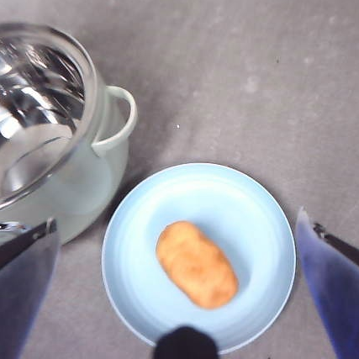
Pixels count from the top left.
Prompt: What move in the gripper's own frame would carry the fingertips to the potato at (197, 263), in mm?
Response: right by 17 millimetres; down by 149 millimetres; forward by 178 millimetres

